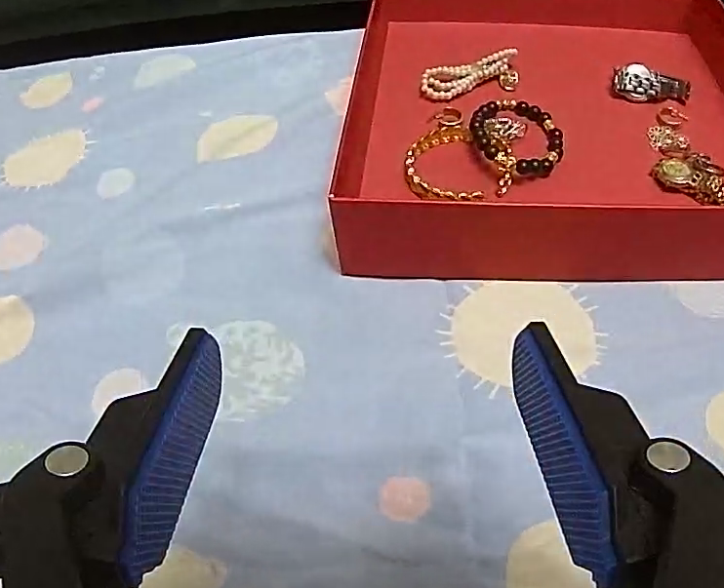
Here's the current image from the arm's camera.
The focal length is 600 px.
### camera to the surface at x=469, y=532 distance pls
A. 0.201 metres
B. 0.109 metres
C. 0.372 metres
A. 0.201 metres

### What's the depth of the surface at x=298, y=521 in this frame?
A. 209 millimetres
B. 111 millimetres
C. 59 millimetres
A. 209 millimetres

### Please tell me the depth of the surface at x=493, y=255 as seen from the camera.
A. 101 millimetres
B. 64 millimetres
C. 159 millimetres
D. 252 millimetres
D. 252 millimetres

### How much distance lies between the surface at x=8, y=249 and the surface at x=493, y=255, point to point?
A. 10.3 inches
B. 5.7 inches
A. 10.3 inches

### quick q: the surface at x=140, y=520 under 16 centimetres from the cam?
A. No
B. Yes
B. Yes

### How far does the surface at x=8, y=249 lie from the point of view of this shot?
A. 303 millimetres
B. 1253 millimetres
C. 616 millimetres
A. 303 millimetres

